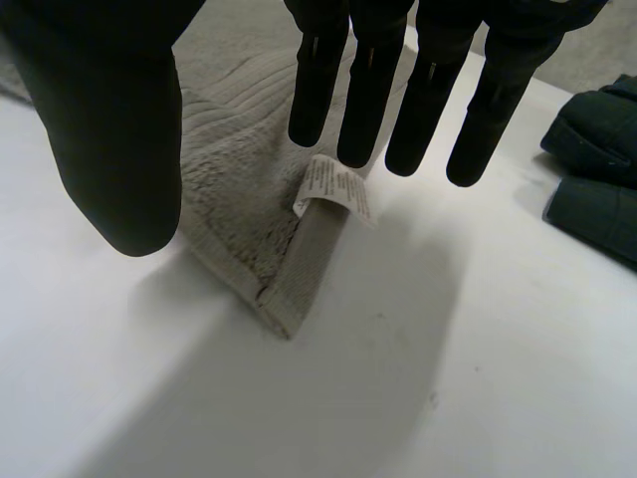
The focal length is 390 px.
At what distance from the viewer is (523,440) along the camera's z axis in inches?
4.97

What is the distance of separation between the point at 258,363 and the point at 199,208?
0.07 metres

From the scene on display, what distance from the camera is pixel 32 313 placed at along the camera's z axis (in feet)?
0.38

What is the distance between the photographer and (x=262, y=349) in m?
0.13

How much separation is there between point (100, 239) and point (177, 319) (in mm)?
44

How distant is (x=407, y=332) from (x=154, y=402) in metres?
0.09

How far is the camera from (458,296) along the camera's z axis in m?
0.17

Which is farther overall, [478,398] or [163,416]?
[478,398]

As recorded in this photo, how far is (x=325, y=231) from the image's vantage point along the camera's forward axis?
0.569 feet

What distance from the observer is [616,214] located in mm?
222

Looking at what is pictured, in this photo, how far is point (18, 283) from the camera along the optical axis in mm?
121

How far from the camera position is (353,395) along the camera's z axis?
0.401 ft

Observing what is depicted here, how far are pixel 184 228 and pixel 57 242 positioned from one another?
43 millimetres

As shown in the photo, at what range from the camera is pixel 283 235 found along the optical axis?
166mm

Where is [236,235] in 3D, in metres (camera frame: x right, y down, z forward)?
(-0.031, 0.000, 0.157)

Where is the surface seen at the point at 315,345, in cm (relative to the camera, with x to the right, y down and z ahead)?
(0.0, 3.7, 13.2)

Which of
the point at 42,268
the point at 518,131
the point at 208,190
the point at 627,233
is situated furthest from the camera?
the point at 518,131

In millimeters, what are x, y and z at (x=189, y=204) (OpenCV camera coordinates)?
(-51, -13, 158)

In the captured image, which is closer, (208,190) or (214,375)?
(214,375)

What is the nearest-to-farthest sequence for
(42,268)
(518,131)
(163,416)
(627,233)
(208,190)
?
(163,416) < (42,268) < (208,190) < (627,233) < (518,131)

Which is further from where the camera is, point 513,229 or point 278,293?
point 513,229

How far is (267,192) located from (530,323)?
12.9 cm

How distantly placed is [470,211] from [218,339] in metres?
0.16
